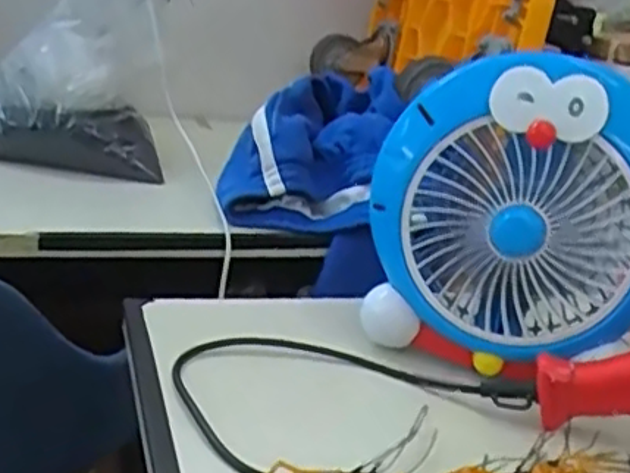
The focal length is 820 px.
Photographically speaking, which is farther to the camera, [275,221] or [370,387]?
[275,221]

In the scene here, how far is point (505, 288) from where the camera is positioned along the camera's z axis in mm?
658

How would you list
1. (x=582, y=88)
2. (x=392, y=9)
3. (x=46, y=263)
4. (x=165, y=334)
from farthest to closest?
(x=392, y=9) > (x=46, y=263) > (x=165, y=334) > (x=582, y=88)

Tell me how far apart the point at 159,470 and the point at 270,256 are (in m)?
0.443

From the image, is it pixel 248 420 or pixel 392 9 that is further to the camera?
pixel 392 9

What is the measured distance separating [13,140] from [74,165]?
9.3 cm

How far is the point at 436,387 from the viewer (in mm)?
655

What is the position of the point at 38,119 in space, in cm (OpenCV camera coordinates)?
(-34.8, -14.7, 104.2)

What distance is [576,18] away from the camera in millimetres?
1036

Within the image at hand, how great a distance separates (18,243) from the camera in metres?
0.847

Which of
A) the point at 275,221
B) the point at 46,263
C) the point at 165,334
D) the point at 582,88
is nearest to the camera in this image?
the point at 582,88

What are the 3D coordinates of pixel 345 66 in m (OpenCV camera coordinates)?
(0.050, -0.277, 1.356)

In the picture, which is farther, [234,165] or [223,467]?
[234,165]

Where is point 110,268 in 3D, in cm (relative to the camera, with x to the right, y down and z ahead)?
(-22.7, 3.5, 91.6)

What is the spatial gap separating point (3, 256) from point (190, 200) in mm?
357

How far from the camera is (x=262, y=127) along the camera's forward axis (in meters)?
0.985

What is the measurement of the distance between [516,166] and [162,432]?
336 mm

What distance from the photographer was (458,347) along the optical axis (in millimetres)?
697

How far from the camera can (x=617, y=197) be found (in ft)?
2.067

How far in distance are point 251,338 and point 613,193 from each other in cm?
30.5

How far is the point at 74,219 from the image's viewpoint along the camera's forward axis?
109.9cm

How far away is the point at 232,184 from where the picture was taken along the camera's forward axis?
3.255 feet

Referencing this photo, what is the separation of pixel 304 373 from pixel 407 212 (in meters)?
0.154
